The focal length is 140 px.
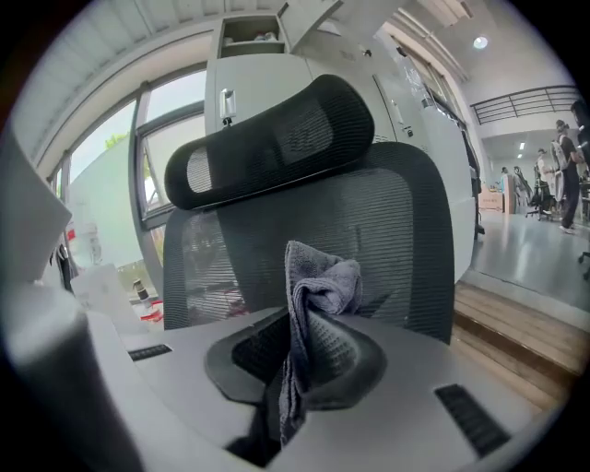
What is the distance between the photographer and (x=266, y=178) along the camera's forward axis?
206 millimetres

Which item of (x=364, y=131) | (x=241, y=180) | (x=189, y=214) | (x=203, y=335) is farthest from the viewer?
(x=189, y=214)

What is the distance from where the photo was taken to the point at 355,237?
16.3 cm

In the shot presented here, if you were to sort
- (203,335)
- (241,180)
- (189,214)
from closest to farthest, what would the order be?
(203,335)
(241,180)
(189,214)

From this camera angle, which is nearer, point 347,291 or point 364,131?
point 347,291

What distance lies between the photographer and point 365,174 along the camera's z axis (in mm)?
170

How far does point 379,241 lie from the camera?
0.502 ft

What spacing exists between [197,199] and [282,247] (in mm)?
198

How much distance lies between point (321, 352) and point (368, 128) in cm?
22.9

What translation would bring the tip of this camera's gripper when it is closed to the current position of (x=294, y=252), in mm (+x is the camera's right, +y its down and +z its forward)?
(4, -41, 6)

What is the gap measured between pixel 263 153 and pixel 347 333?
24.5 centimetres

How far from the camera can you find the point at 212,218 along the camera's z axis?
24.0cm

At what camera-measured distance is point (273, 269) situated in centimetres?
18.3

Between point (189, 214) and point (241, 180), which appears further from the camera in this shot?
point (189, 214)

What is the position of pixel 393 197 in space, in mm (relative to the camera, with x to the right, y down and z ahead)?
(122, -52, 157)

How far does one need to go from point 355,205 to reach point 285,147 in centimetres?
13.2

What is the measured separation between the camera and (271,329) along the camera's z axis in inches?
3.15

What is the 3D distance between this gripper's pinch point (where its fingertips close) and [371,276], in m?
0.098

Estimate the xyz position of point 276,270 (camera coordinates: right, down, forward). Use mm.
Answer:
(-30, 44, 182)

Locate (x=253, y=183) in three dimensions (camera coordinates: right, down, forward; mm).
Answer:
(-74, -88, 214)

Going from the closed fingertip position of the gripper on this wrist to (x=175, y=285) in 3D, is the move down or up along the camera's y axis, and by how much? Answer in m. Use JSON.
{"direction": "down", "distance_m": 0.042}

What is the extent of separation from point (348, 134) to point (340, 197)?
0.084m

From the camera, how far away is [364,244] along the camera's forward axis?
6.19 inches

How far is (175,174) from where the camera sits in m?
0.211

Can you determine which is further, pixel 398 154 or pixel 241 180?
pixel 241 180

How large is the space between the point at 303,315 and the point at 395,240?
0.135 meters

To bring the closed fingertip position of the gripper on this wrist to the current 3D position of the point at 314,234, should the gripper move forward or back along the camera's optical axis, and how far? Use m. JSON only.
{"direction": "forward", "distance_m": 0.073}
